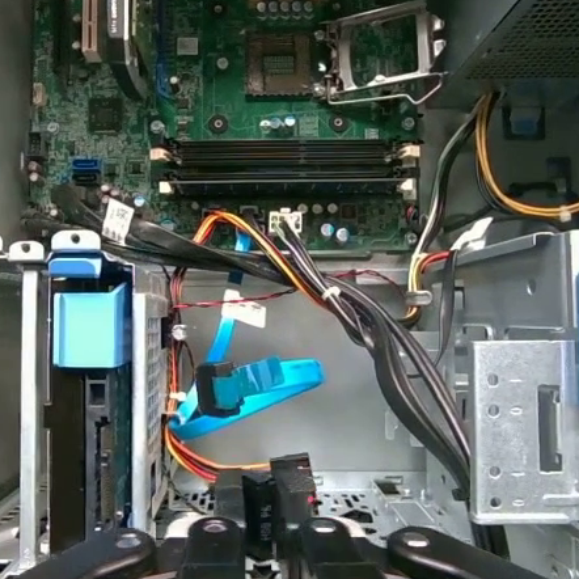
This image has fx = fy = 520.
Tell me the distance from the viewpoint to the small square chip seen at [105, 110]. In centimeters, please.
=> 32.8
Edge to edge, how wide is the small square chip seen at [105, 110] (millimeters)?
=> 22
